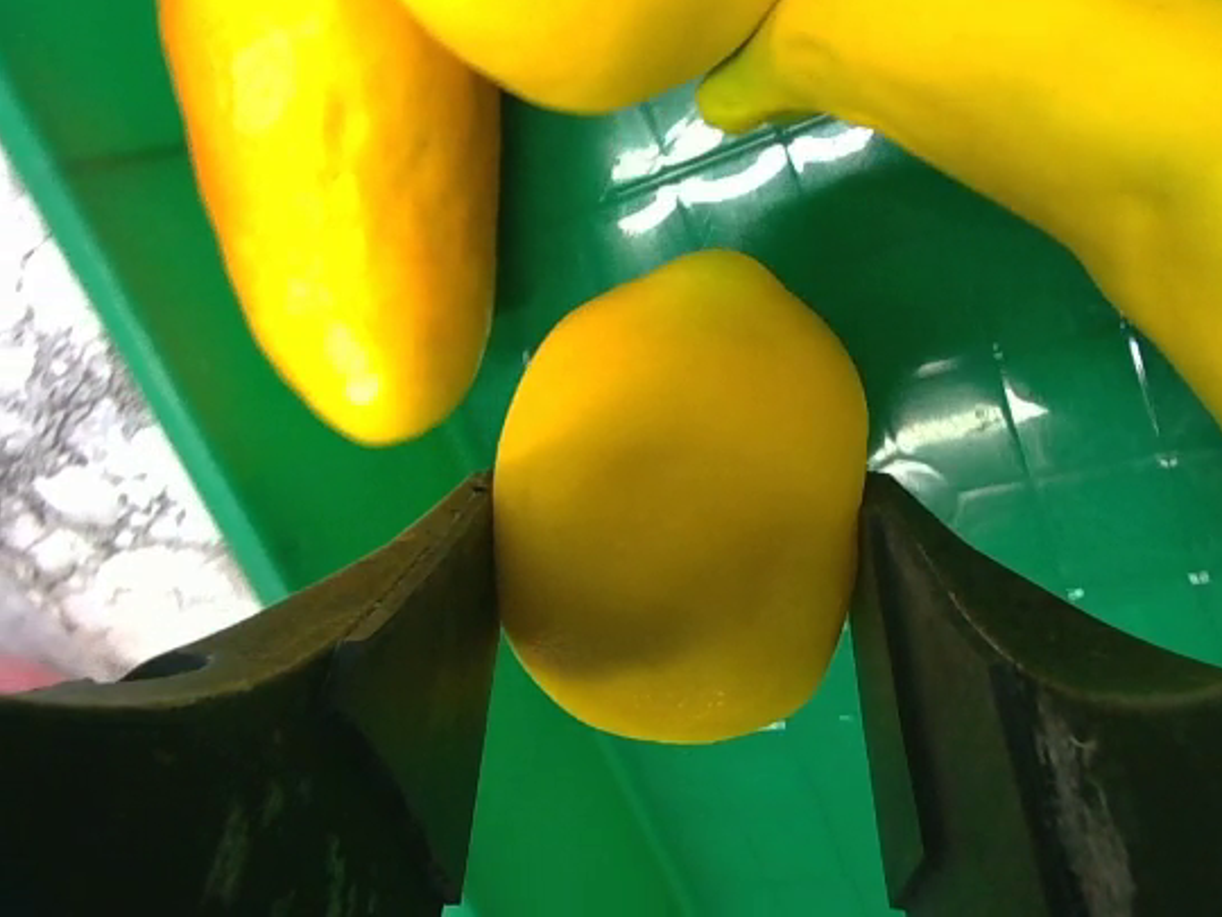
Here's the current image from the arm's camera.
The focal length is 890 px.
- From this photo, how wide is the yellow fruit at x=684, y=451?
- 5.2 cm
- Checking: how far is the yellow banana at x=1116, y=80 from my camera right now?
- 9.2 cm
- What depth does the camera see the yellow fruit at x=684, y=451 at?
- 11.7 cm
